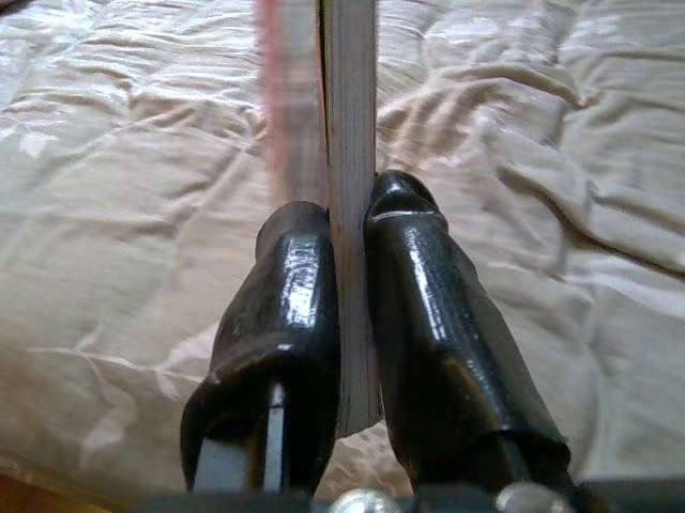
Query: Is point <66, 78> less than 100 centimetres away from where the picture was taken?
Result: Yep.
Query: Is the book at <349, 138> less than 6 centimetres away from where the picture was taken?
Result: Nope.
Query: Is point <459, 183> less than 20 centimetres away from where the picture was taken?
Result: Nope.
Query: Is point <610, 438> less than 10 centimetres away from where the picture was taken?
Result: Nope.
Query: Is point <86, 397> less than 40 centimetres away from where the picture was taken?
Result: Yep.
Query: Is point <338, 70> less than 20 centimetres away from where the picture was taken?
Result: Yep.
